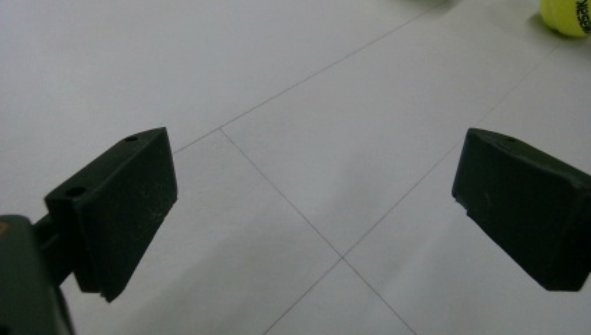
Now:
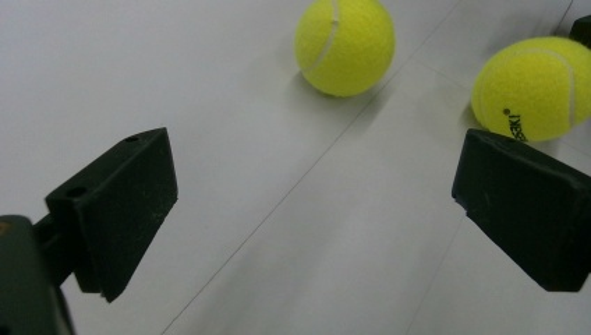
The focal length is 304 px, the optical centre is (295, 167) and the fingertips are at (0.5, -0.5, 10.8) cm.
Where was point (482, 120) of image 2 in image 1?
[552, 23]
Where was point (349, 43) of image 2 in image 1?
out of view
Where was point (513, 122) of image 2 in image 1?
[580, 3]
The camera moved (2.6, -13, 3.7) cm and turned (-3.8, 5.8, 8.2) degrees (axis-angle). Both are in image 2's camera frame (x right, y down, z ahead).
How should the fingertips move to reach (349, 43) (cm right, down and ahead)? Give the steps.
Match in image 1: out of view, so can't triangulate
Estimated depth ≈ 17.4 cm
Right of the camera = (x − centre x) × depth / focal length = (349 − 295) × 17.4 / 304 = 3.1 cm
Down from the camera = (y − centre y) × depth / focal length = (43 − 167) × 17.4 / 304 = -7.1 cm
Offset = (right, down, depth) − fingertips = (3.1, -7.1, 17.4) − (0.5, -0.5, 10.8) = (2.6, -6.6, 6.6) cm
Between the fingers? no
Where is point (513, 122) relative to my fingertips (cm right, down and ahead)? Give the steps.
Match in image 1: (580, 3)
Lens distortion: small
Corrected for the turn = (580, 3) rotated by (3.8, -5.8, -8.2) degrees = (511, -45)
Shift in y = -45 − 122 = -167 px
Pixels from centre = -45 − 167 = -212 px
Depth = (focal length × move down − pixels from centre × move ahead) / shift = (304 × (-13) − (-212) × 3.7) / (-167) = (-3952 − (-784.4)) / (-167) = -3167.6 / (-167) = 19.0 cm
Right of the camera ≈ 13.8 cm
Down from the camera ≈ -2.9 cm
Offset = (right, down, depth) − fingertips = (13.8, -2.9, 19.0) − (0.5, -0.5, 10.8) = (13.3, -2.4, 8.2) cm
Between the fingers? no
